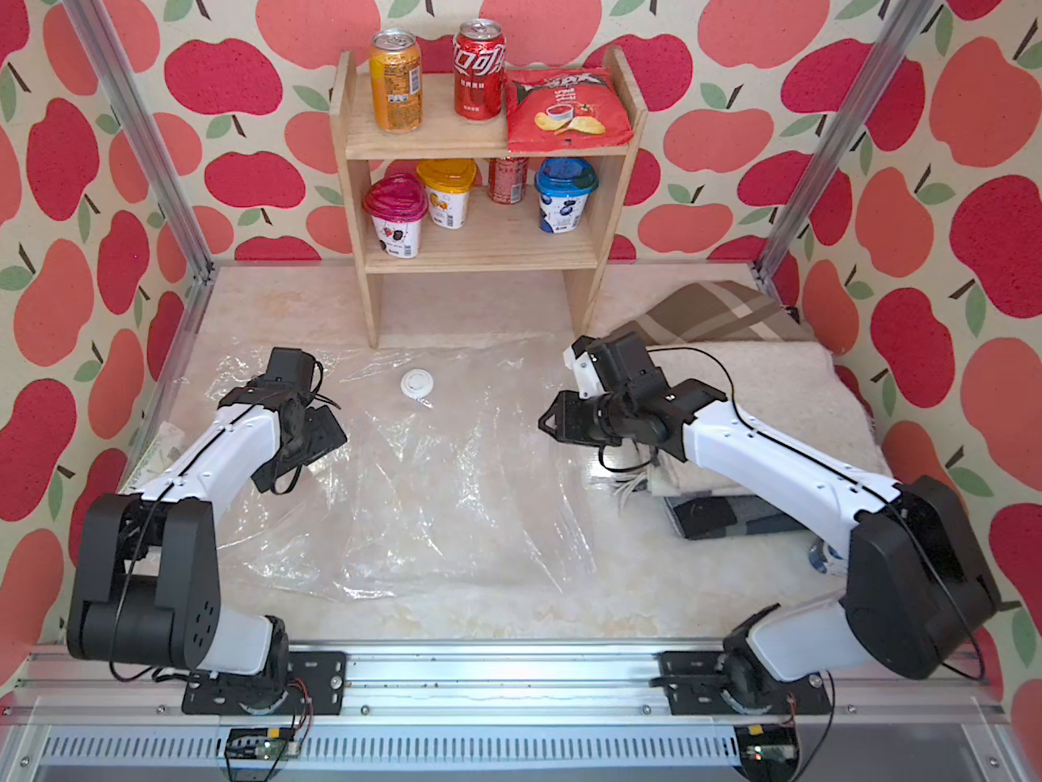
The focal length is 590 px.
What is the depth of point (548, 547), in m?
0.779
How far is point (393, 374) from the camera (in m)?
1.023
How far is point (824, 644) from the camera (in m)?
0.549
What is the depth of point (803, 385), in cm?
90.8
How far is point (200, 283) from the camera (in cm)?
126.3
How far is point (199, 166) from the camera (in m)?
1.099
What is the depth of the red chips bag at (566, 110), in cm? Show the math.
Opposite edges: (504, 110), (627, 110)
Actual size ≈ 16.0 cm
Size in the image = 627 - 504 = 123 px
Distance from the camera = focal length × actual size / size in the image = 590 × 16.0 / 123 = 76.7 cm
